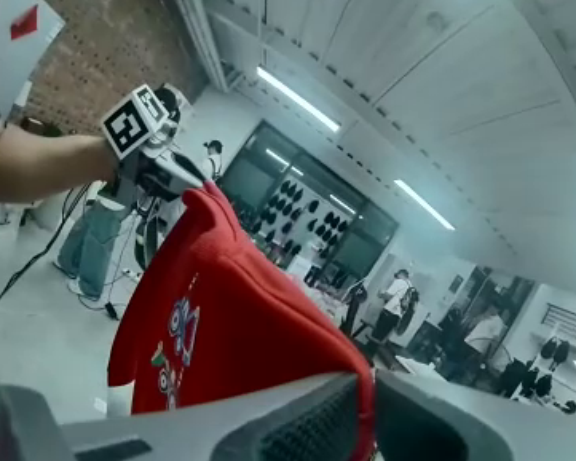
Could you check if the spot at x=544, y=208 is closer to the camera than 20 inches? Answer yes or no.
No
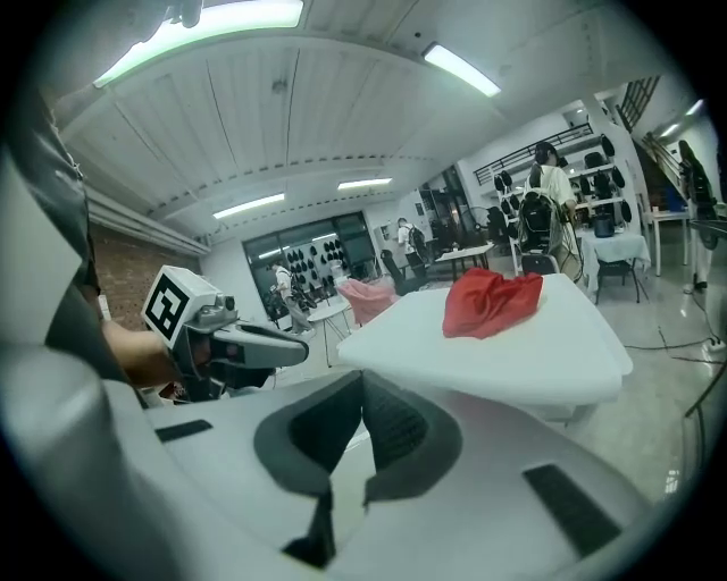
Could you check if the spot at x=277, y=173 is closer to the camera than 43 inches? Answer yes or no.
No
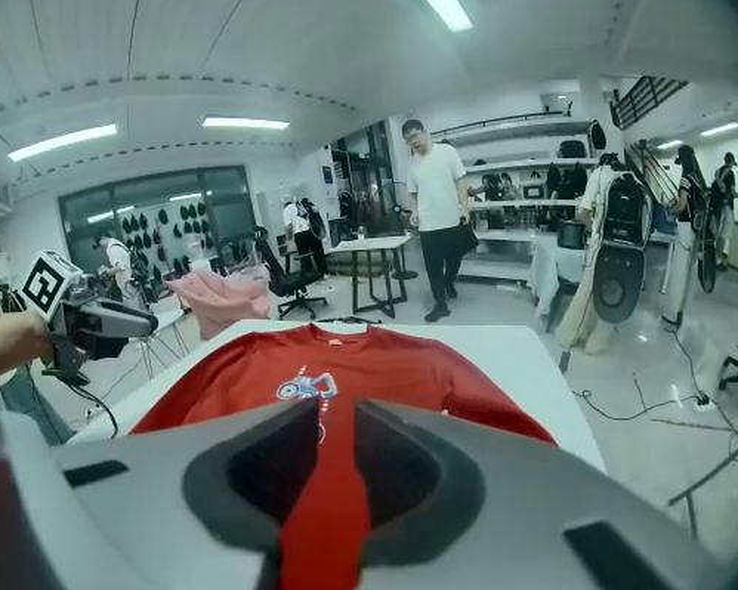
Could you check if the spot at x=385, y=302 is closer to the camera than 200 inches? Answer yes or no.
Yes
